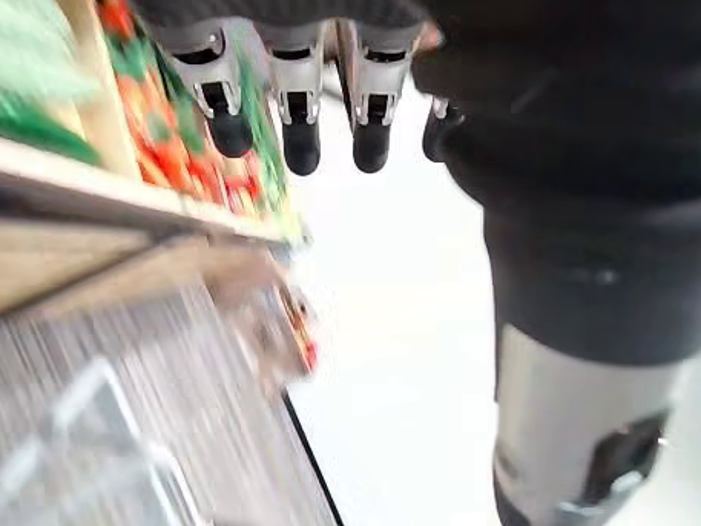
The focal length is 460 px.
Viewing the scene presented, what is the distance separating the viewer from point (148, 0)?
0.085m

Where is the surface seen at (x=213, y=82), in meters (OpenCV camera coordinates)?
(-0.042, -0.056, 0.144)

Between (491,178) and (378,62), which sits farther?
(378,62)

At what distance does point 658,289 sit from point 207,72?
0.422ft

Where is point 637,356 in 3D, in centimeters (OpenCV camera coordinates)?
(4.3, 1.4, 6.8)

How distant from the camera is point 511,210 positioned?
6.6cm

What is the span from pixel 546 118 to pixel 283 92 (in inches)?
4.98

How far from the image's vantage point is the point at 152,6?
0.086 m

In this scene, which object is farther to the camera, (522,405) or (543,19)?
(522,405)

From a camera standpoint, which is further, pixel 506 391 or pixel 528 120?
pixel 506 391

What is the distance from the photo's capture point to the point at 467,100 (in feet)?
0.208

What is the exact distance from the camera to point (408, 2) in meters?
0.062

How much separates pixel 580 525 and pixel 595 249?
6.1 cm

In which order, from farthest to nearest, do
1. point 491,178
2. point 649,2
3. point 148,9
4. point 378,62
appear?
point 378,62 > point 148,9 > point 491,178 > point 649,2

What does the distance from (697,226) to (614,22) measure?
0.027 metres

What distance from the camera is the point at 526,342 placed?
0.248 ft

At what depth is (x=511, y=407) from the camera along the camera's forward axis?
0.277 feet

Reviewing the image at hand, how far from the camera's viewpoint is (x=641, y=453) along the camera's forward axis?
78 millimetres

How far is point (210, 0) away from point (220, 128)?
0.086 meters

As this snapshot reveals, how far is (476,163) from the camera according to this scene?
0.068m

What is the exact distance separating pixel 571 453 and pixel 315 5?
0.089 metres

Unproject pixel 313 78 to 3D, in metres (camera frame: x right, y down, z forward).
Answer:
(-0.013, -0.064, 0.162)

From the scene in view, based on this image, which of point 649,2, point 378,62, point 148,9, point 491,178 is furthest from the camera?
point 378,62
